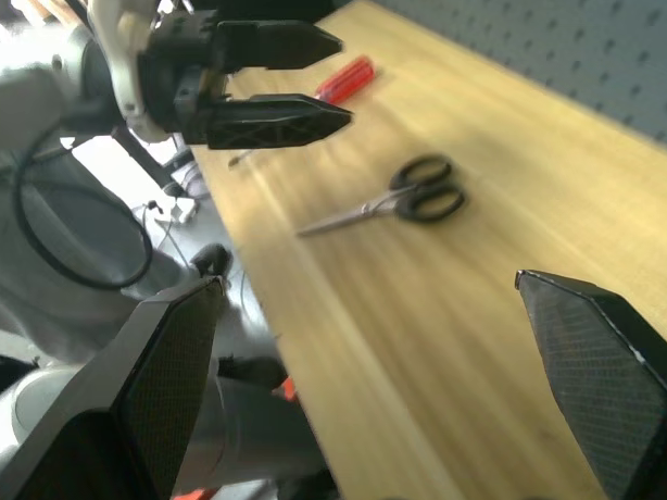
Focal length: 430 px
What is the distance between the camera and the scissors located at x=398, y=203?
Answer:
323 mm
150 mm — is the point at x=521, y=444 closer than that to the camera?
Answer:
No
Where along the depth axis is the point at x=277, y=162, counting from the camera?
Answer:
417 mm
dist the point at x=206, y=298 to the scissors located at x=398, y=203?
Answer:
244 mm
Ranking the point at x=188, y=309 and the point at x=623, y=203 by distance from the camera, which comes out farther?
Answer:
The point at x=623, y=203
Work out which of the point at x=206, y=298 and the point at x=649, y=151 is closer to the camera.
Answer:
The point at x=206, y=298
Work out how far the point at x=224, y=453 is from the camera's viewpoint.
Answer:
369 mm
